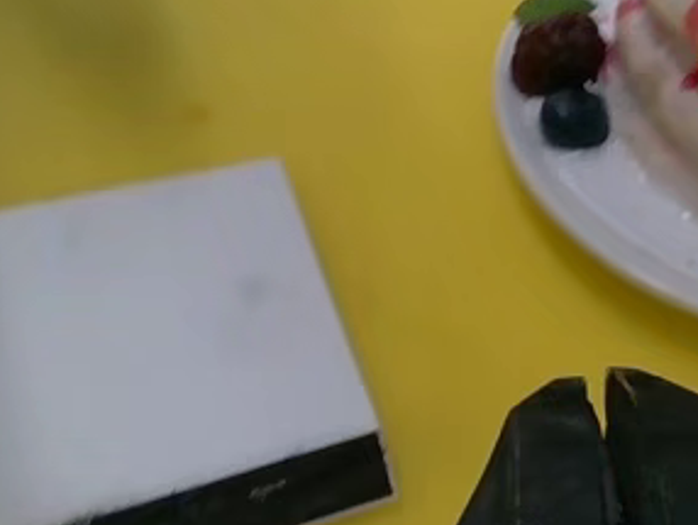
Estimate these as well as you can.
Operator: Not the pixel distance, the real one: how far is the point at (x=582, y=203) from the point at (x=91, y=328) in metres? Leave out the unit.
Robot: 0.090
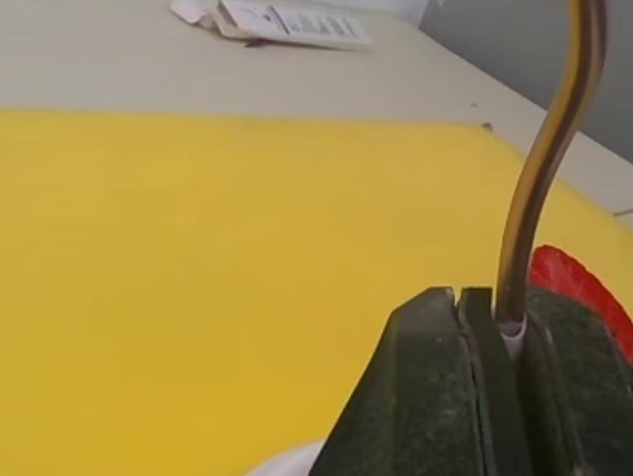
Operator: Not the pixel distance, the real one: how far is the point at (x=268, y=454) from the point at (x=531, y=321) in metres? Leave out the unit.
Robot: 0.134
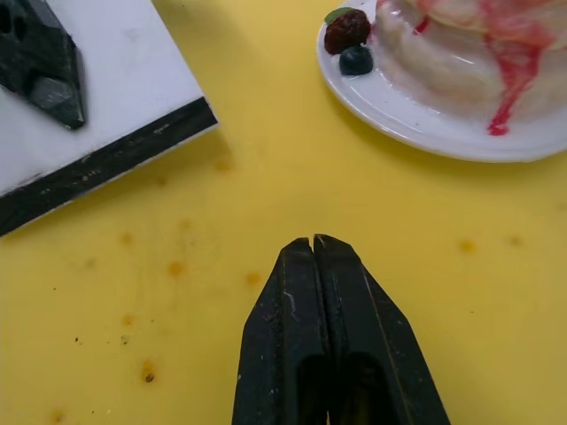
Operator: Not the pixel distance, the real one: how far is the point at (x=103, y=182) from the point at (x=446, y=92) in metres? Leave out the unit.
Robot: 0.127
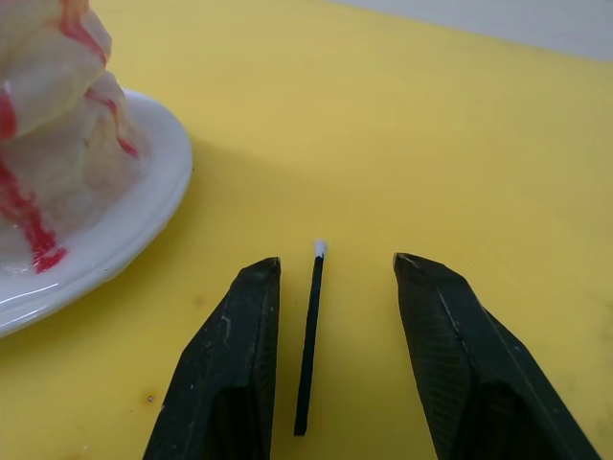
Operator: Not the pixel distance, the real one: how far is the point at (x=488, y=317) from the point at (x=94, y=56) in metres? Leave out the unit.
Robot: 0.105
